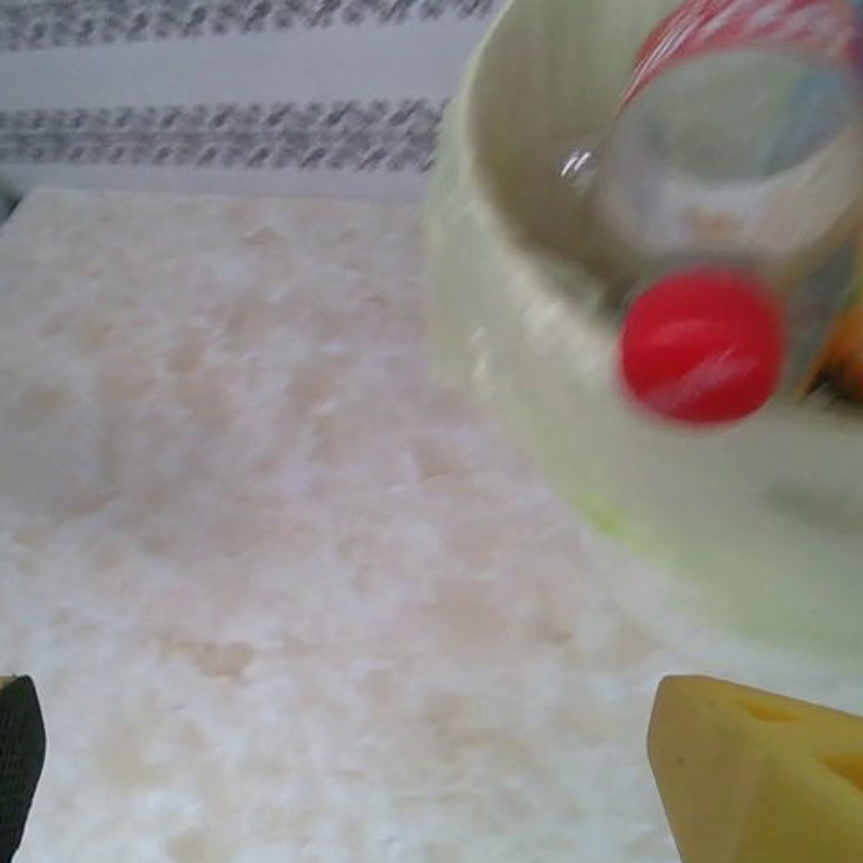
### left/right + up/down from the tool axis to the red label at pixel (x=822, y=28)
Right 11.0cm and up 8.8cm

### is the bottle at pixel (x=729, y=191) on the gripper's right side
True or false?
True

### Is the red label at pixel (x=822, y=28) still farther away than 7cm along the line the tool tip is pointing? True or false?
True

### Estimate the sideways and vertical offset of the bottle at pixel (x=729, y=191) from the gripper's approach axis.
Right 9.6cm and up 5.2cm

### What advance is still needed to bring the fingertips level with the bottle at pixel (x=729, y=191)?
11.6cm

